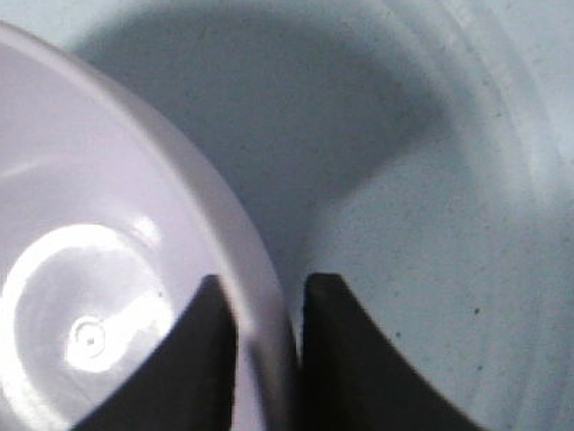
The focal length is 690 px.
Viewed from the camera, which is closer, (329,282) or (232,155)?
(329,282)

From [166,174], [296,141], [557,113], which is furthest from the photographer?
[296,141]

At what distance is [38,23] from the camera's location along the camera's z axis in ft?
0.50

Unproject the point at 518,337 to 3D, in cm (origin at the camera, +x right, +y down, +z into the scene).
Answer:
(4.4, 2.3, 13.7)

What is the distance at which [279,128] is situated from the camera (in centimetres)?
14.5

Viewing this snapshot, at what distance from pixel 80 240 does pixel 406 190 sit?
0.246 feet

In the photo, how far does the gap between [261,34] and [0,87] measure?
5.3cm

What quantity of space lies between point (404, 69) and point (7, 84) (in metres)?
0.08

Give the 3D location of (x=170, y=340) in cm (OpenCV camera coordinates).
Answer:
(-1.5, 1.6, 9.3)

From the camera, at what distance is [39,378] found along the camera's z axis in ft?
0.54

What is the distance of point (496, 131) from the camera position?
0.13 meters

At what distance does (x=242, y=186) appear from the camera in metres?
0.15

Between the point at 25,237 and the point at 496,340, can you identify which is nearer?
the point at 496,340

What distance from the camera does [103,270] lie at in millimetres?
159

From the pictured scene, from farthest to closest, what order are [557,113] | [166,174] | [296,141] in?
[296,141] > [557,113] > [166,174]

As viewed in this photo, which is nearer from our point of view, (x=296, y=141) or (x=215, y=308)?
(x=215, y=308)

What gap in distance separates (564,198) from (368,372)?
62mm

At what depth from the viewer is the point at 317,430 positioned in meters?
0.10

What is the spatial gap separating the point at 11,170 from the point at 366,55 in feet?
0.27

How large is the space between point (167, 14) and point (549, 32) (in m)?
0.08

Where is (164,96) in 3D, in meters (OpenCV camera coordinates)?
(-0.027, -0.026, 0.150)

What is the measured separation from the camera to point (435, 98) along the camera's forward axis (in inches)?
5.38

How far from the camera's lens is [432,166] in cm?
13.9
